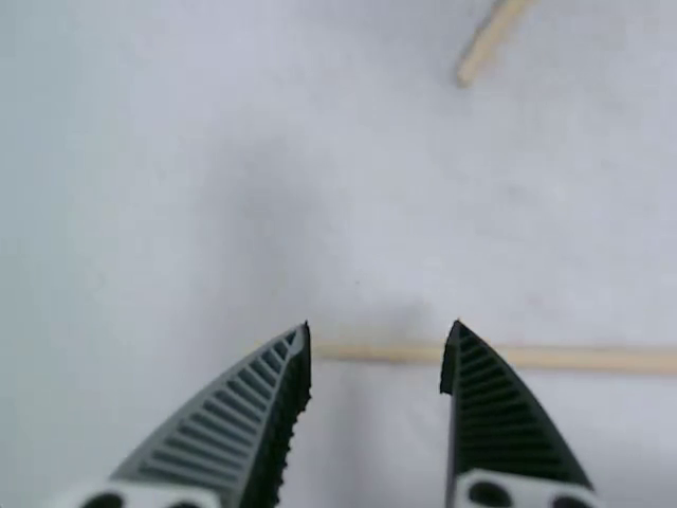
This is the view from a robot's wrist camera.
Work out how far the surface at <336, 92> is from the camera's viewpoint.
The camera is 14.5 centimeters from the surface at <336, 92>.
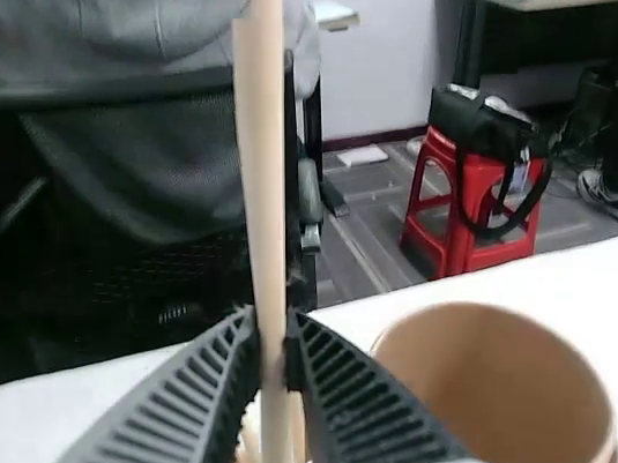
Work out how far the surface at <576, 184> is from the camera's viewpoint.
The camera is 183.7 centimeters from the surface at <576, 184>.
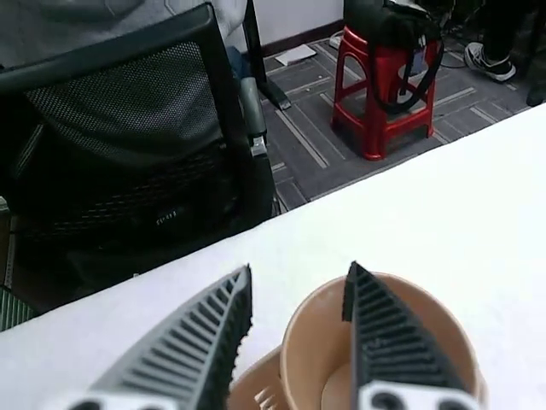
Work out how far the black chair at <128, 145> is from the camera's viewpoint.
The camera is 61.1 centimeters from the black chair at <128, 145>.
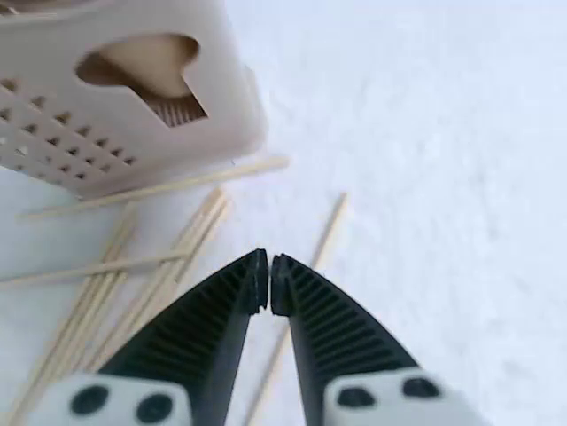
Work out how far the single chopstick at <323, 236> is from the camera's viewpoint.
The camera is 26.5 centimeters from the single chopstick at <323, 236>.
